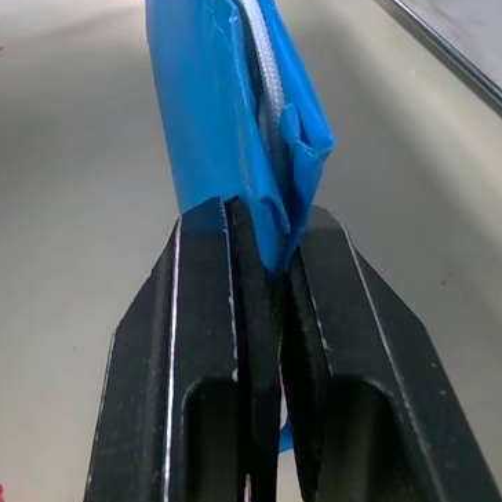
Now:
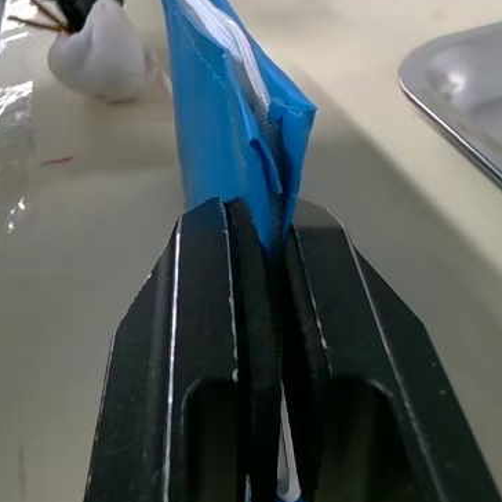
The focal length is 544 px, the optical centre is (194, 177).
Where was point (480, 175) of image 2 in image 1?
[427, 50]
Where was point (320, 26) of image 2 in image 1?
out of view
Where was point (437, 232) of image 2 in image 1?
[380, 106]
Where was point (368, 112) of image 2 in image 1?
out of view
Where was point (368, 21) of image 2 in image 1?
out of view
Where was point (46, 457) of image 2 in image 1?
out of view
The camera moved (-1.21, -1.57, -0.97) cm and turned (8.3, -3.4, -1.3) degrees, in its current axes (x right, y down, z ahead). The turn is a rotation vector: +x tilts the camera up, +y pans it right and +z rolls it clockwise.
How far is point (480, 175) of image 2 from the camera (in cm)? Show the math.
Same point in image 1: (427, 50)
Lens distortion: small
With the camera's turn undone = (427, 50) rotated by (-8.3, 3.4, 1.3) degrees = (462, 134)
Shift in y = 134 - 175 = -41 px
Pixels from centre = 134 - 177 = -43 px
Depth = (focal length · move down - pixels from centre · move ahead) / shift = (544 · (-1.57) - (-43) · (-0.97)) / (-41) = (-854.08 - 41.71) / (-41) = -895.79 / (-41) = 21.8 cm
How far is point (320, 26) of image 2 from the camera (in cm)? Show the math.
Same point in image 1: out of view, so can't triangulate
Depth by eye ≈ 34.7 cm
